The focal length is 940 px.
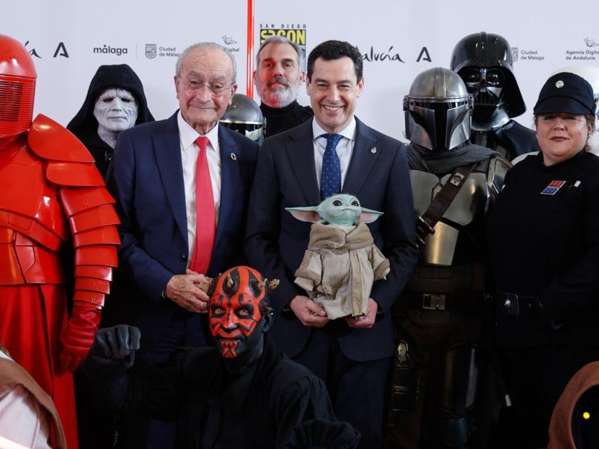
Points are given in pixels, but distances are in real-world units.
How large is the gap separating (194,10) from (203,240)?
2420 millimetres

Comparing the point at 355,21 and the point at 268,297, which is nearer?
the point at 268,297

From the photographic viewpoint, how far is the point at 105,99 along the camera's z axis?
13.1 feet

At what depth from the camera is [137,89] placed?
402cm

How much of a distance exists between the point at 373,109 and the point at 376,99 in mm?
64

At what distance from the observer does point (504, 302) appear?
3357 millimetres

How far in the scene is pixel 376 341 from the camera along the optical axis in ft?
10.5

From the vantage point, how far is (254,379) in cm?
256

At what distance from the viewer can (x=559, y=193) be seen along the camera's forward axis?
3.28 metres

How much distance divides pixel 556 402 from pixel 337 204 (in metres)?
1.03

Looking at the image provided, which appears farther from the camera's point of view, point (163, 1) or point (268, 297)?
point (163, 1)

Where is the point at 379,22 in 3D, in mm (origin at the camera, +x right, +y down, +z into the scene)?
(455, -1151, 5419)

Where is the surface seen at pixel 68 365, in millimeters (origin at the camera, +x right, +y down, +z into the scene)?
(-756, 459, 3051)

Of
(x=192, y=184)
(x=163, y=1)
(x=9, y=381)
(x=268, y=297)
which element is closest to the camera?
(x=9, y=381)

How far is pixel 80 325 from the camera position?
2.99 meters

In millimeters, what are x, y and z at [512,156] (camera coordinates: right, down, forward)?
(987, -318, 4434)

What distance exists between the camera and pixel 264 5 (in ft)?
17.6

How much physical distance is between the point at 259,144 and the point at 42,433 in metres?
1.75

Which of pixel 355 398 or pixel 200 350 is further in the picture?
pixel 355 398

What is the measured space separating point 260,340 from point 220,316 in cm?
14

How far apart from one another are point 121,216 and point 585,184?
1.61 meters

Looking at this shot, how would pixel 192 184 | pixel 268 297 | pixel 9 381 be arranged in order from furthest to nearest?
pixel 192 184 → pixel 268 297 → pixel 9 381

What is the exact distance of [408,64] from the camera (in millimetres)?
5447
